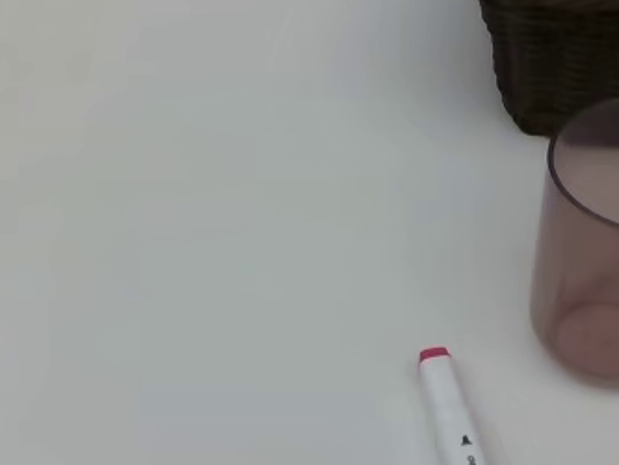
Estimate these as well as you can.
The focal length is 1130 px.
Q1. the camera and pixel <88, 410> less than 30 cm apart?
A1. no

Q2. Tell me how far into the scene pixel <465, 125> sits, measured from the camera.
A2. 55.8 cm

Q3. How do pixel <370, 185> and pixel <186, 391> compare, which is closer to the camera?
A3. pixel <186, 391>

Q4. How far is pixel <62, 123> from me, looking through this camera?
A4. 57.2 cm

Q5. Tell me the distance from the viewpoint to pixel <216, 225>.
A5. 51.9 cm

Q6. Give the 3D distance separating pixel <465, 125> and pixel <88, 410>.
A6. 23.2 cm

